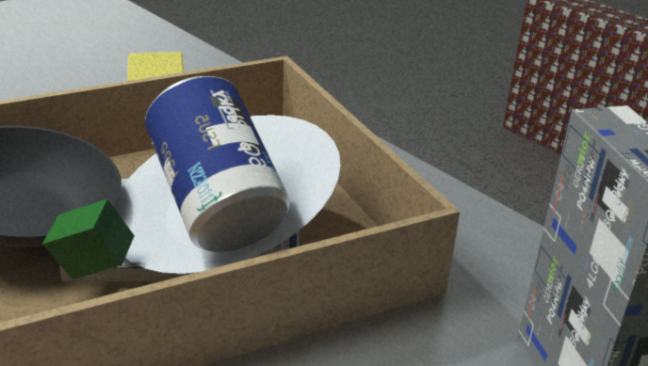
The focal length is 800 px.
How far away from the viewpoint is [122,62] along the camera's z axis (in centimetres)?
95.2

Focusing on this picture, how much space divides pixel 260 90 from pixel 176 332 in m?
0.345

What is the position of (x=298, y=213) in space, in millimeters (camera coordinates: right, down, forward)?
(-19, 22, 592)

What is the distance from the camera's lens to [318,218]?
68.7cm

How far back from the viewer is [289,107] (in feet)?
2.637

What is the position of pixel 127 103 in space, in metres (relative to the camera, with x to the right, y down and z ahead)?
(-0.182, -0.074, 0.739)

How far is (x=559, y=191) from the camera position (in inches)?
19.71

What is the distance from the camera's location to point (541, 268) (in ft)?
1.747

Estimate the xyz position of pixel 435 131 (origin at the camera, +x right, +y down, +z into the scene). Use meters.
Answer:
(0.338, -0.157, 2.445)

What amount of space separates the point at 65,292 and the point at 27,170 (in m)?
0.137

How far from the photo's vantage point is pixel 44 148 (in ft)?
2.228

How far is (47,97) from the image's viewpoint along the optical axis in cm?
70.1

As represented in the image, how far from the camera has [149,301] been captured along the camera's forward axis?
0.488 meters

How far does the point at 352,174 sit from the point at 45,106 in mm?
278

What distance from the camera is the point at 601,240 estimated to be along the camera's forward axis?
0.459 m

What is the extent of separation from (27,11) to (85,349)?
2.394 ft
